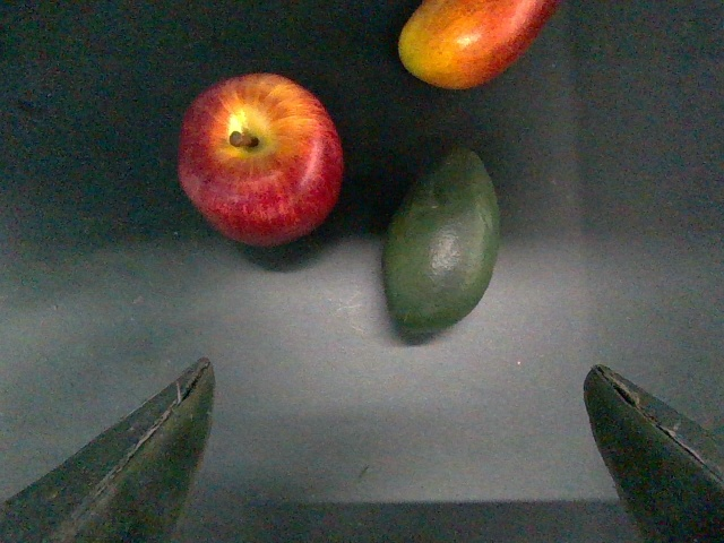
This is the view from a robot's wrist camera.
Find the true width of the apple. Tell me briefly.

The width across the apple works out to 7.4 cm.

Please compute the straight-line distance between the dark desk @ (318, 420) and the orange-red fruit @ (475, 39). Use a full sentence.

The vector from the dark desk to the orange-red fruit @ (475, 39) has a length of 21.2 cm.

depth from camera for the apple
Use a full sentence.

The photo places the apple at a depth of 19.2 cm.

